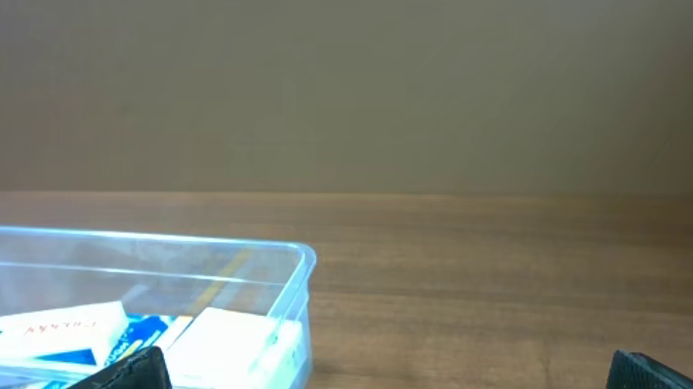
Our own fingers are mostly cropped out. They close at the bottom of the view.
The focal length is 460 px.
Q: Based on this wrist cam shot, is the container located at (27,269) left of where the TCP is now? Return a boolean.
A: True
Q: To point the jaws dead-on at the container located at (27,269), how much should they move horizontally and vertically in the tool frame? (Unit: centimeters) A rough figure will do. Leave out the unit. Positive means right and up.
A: -31, -13
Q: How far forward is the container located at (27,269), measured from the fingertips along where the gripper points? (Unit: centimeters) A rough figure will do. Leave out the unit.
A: 24
